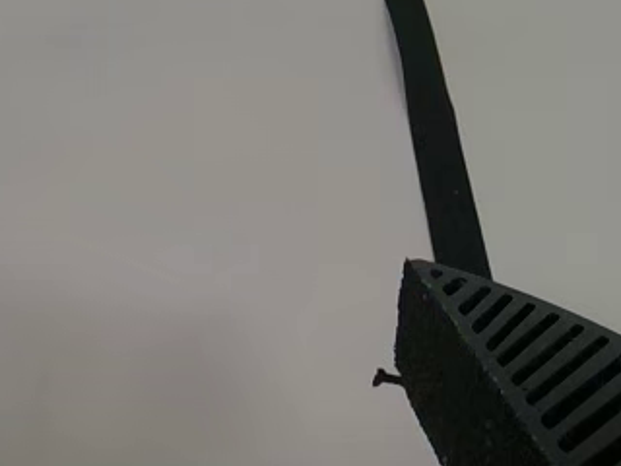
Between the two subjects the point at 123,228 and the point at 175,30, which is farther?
the point at 175,30

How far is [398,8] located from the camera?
476 millimetres

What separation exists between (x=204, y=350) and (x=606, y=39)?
318 mm

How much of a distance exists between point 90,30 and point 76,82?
47 mm

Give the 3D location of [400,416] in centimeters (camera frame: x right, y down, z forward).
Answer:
(3.4, 7.1, 29.6)

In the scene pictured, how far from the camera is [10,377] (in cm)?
28.1

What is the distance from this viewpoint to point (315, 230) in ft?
1.158

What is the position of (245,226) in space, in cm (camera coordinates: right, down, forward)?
(-3.0, -0.3, 34.9)

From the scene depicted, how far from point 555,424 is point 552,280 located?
0.911 feet

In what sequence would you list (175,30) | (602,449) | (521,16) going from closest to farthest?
(602,449) < (175,30) < (521,16)

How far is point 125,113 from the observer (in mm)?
389

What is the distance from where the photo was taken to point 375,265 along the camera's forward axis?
1.128ft

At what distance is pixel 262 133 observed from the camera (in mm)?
391

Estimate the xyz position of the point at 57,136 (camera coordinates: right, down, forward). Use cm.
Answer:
(-12.7, -4.8, 37.2)

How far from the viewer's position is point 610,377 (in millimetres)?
90

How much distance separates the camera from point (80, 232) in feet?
1.095

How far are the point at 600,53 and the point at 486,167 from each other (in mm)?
130

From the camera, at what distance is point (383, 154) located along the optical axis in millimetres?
392

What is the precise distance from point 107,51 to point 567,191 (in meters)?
0.251

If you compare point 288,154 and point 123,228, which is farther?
point 288,154

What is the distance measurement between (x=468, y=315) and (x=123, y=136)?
0.301m

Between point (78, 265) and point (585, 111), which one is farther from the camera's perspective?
point (585, 111)

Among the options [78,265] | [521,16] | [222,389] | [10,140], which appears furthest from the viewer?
[521,16]
